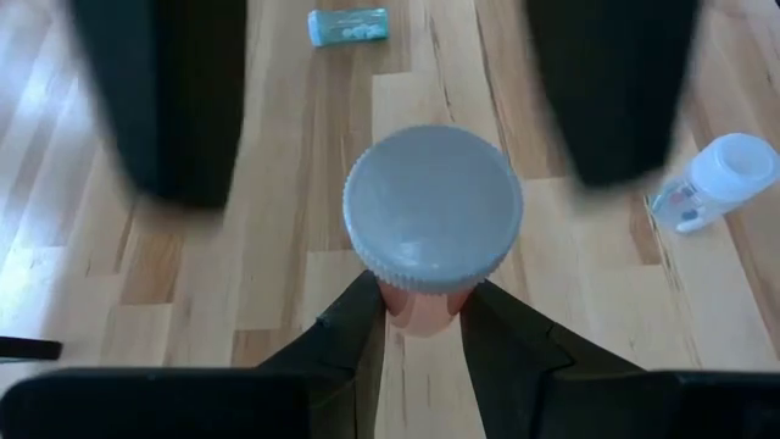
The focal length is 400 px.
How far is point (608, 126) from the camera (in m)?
0.05
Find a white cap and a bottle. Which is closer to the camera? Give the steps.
White cap: at (432, 189), depth ≈ 6.2 cm
Bottle: at (729, 172), depth ≈ 19.1 cm
Compare the depths: 6.2 < 19.1
Closer: white cap
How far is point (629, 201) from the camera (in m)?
0.25
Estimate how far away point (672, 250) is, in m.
0.24
